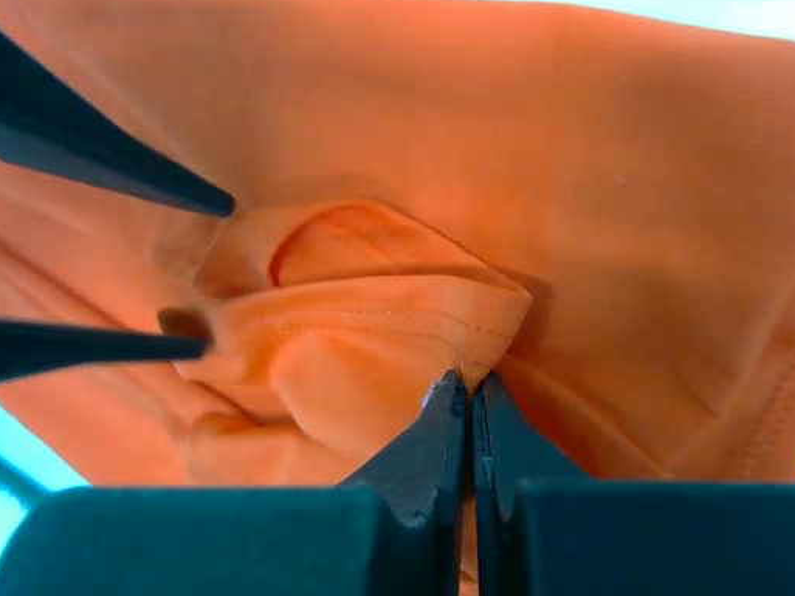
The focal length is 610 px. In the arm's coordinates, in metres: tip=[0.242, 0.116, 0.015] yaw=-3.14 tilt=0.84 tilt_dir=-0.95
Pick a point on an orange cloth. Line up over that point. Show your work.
Orange cloth: at (670, 223)
Where the gripper would land: (504, 369)
Gap right in the image ~ 0.042 m
Gap up in the image ~ 0.041 m
Image right, in the arm's axes = (cos(yaw), sin(yaw)) = (cos(-3.14), sin(-3.14)) = (-1.000, -0.002)
Image up, in the arm's axes = (-sin(yaw), cos(yaw)) = (0.002, -1.000)
Move = gap right * image right + gap up * image up = 0.042 * (-1.000, -0.002) + 0.041 * (0.002, -1.000) = (-0.042, -0.041) m
New position = tip + move = (0.242, 0.116) + (-0.042, -0.041) = (0.200, 0.075) m
Length of the move = sqrt((-0.042)**2 + (-0.041)**2) = 0.059 m
Already lined up (within 0.02 m)? 0.059 >= 0.02, so no
